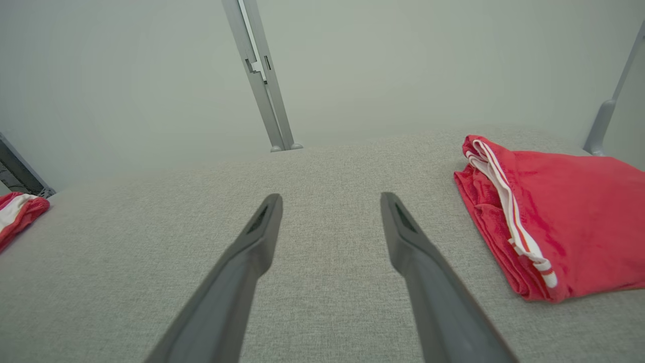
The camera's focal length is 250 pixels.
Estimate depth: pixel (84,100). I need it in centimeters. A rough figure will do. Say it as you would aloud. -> seventy-six centimetres
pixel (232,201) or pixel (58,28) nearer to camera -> pixel (232,201)
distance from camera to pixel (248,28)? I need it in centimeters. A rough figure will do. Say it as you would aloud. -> sixty-three centimetres
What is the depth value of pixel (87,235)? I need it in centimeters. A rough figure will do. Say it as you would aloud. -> thirty-five centimetres
